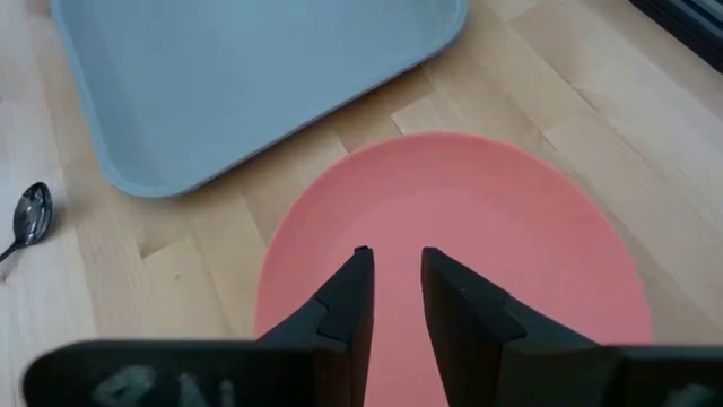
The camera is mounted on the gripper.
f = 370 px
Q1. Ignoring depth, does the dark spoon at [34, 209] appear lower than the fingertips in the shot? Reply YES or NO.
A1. NO

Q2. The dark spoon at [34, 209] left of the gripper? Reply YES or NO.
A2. YES

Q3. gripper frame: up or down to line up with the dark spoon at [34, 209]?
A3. down

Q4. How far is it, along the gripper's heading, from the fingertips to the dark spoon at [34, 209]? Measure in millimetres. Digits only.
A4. 187

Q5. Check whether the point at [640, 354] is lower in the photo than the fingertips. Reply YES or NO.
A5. YES

